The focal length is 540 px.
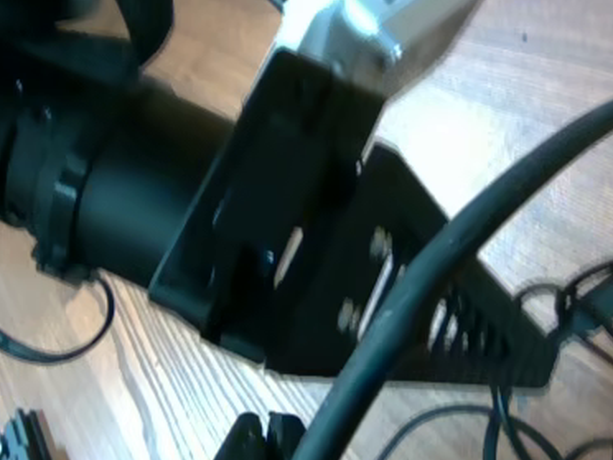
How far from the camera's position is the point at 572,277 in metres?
0.293

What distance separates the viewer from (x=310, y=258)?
0.419 feet

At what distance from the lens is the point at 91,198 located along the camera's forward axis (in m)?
0.126

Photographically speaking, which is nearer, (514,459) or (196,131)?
(196,131)

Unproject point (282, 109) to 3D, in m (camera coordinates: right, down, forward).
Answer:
(-0.005, -0.025, 0.113)

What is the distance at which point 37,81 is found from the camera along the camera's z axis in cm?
13.0

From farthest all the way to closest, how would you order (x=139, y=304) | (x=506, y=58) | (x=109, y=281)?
(x=109, y=281) → (x=139, y=304) → (x=506, y=58)

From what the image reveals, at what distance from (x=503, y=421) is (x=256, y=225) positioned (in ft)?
0.736

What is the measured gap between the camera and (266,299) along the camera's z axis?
124 mm

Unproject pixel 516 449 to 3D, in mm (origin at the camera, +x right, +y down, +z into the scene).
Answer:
(106, 111, 275)

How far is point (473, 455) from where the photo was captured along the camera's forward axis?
0.933ft

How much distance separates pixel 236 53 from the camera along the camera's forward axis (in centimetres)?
54.9

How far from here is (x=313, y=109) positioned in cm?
11.5

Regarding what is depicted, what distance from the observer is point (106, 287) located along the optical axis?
51.9 cm

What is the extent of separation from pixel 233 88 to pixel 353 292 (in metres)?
0.434

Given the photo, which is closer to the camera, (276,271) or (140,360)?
(276,271)

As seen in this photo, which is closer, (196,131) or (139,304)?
(196,131)

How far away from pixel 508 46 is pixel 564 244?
15.0cm

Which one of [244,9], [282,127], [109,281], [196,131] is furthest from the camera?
[244,9]

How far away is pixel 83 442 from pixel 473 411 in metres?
0.342

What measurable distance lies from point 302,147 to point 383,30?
0.160 feet

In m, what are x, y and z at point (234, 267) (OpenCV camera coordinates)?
(-0.015, 0.008, 0.112)

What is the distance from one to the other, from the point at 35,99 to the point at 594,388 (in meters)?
0.273
